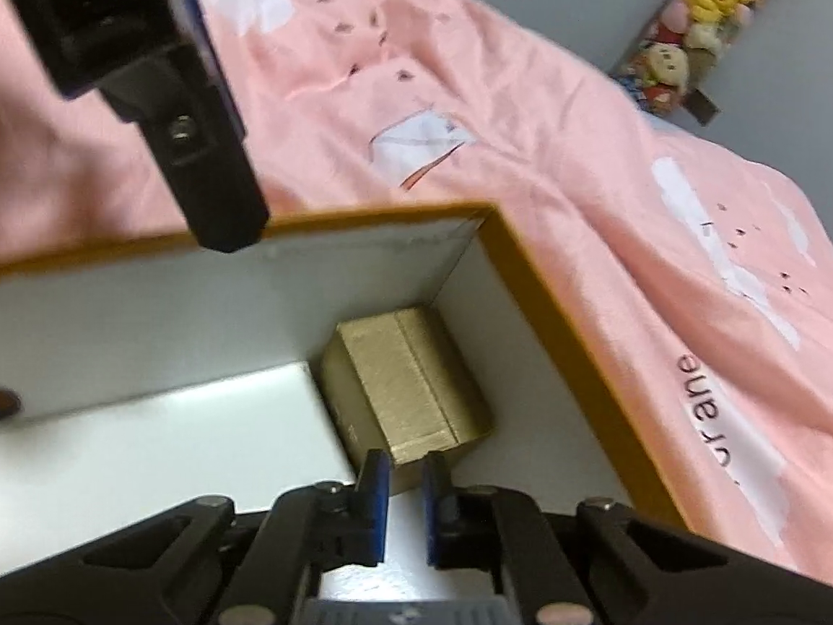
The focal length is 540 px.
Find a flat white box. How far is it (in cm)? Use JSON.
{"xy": [128, 448], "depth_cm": 17.8}
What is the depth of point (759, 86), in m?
1.358
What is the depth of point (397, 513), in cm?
22.1
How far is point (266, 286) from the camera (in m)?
0.167
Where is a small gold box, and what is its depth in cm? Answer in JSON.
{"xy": [410, 397], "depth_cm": 19.3}
